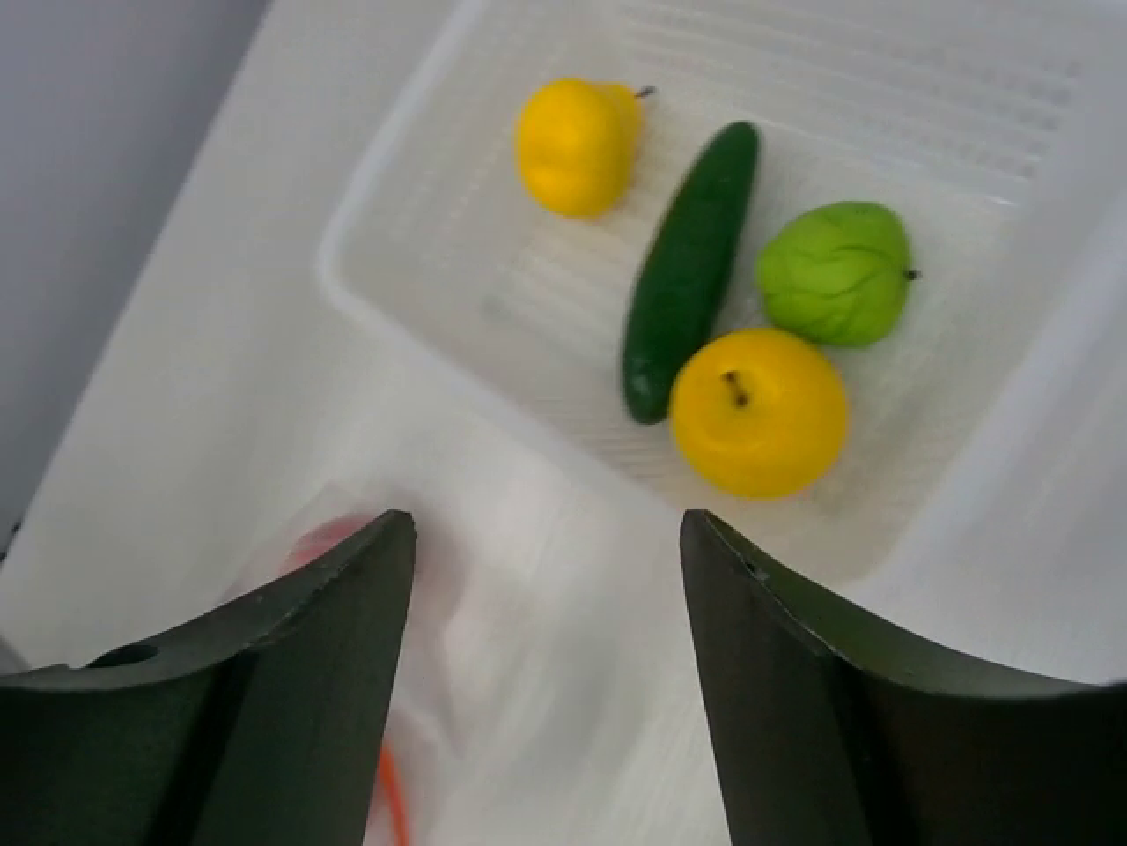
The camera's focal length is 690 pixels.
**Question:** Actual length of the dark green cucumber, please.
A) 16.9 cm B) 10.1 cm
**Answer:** A

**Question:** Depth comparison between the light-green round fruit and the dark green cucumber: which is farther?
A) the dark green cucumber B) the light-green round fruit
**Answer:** A

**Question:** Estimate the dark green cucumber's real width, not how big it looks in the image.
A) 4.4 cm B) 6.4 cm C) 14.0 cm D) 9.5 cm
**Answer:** A

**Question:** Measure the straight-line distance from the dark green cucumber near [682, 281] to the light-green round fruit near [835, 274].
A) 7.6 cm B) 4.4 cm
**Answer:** A

